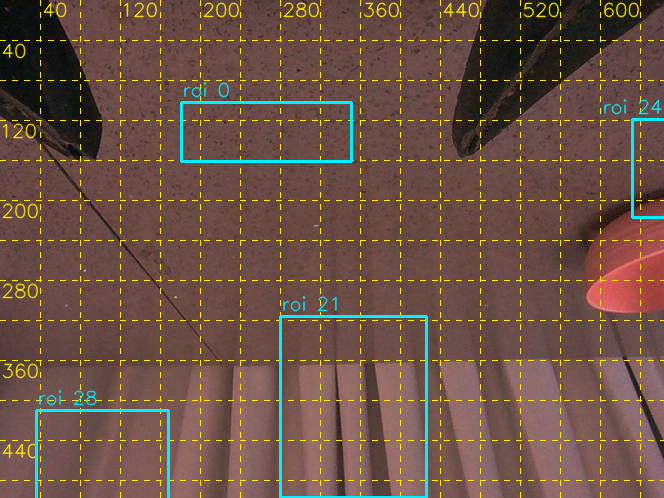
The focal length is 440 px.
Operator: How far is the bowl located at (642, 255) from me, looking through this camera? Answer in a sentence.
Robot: The bowl located at (642, 255) appears at a camera distance of 30.4 centimeters.
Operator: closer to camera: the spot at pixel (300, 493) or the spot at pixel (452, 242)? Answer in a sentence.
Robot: The spot at pixel (300, 493) and the spot at pixel (452, 242) differ in depth, and the closer of them is the spot at pixel (452, 242).
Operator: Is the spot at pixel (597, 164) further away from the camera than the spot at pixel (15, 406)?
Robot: No.
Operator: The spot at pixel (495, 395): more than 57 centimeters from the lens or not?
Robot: Yes.
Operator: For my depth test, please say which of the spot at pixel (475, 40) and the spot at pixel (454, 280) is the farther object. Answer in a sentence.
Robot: Between the spot at pixel (454, 280) and the spot at pixel (475, 40), the one that lies farther from the camera is the spot at pixel (454, 280).
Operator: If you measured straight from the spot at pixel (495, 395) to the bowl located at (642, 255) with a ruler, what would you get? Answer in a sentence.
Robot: The distance from the spot at pixel (495, 395) to the bowl located at (642, 255) is 48.9 centimeters.
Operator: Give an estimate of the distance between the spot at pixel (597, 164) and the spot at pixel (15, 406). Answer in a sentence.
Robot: distance from the spot at pixel (597, 164) to the spot at pixel (15, 406) is roughly 88.2 centimeters
